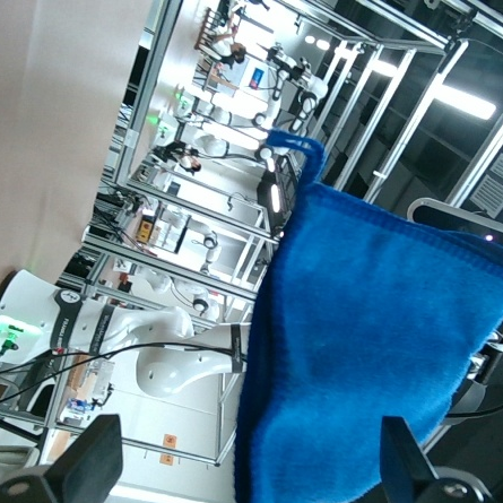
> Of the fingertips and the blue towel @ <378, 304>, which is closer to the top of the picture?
the blue towel @ <378, 304>
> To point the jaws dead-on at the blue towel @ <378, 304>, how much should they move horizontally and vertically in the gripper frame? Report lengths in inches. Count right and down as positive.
(2.2, -1.8)
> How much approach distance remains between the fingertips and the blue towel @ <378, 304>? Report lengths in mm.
42
